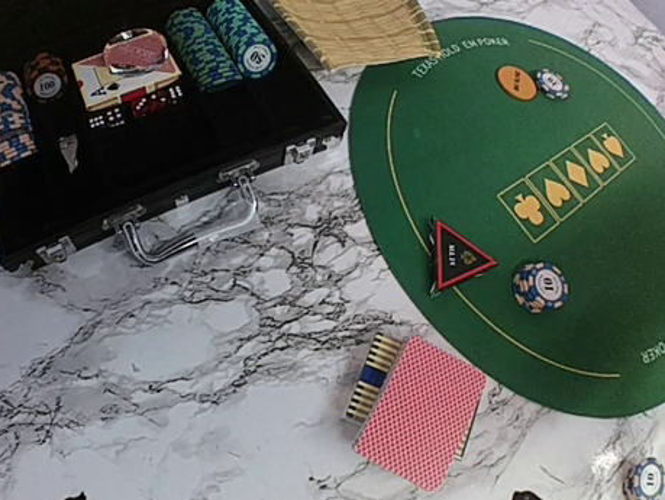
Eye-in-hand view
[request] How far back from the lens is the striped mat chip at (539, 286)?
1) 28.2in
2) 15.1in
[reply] 2)
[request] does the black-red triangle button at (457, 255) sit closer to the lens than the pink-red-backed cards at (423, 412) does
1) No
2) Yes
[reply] 1)
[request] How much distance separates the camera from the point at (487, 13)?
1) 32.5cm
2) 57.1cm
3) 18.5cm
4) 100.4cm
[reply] 2)
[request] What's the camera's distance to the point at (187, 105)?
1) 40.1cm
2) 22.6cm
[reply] 1)
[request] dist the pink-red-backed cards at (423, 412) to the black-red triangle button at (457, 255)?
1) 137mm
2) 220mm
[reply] 1)
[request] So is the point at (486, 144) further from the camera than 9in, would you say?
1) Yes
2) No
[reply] 1)
